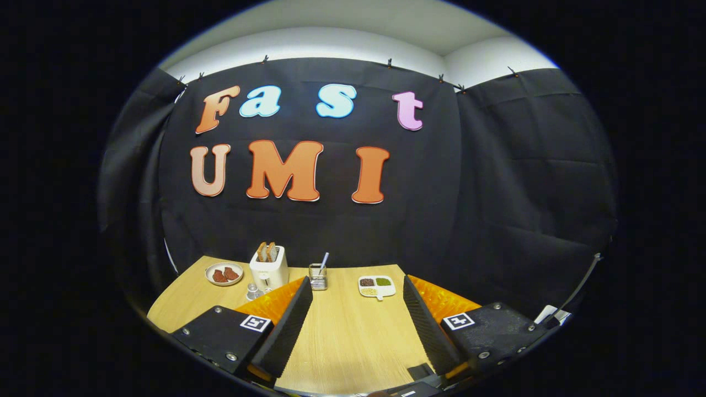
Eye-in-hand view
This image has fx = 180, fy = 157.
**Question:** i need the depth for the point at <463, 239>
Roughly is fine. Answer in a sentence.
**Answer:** The point at <463, 239> sits 90cm from the camera.

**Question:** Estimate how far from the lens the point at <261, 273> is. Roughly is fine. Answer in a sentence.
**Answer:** The estimated depth of the point at <261, 273> from the camera is 54cm.

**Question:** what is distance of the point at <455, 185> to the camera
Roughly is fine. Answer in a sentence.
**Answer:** The point at <455, 185> is at a depth of 95cm.

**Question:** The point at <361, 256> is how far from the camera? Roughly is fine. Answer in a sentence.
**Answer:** The z-distance from the camera to the point at <361, 256> is 91cm.

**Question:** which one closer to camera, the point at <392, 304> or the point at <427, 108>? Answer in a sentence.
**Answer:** In this photo, of the point at <392, 304> and the point at <427, 108>, the one closer to the camera is the point at <392, 304>.

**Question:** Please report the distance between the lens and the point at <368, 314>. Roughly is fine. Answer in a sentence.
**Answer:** The camera is separated from the point at <368, 314> by 54cm.

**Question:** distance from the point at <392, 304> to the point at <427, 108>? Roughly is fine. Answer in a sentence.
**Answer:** The estimated distance from the point at <427, 108> to the point at <392, 304> is 116cm.

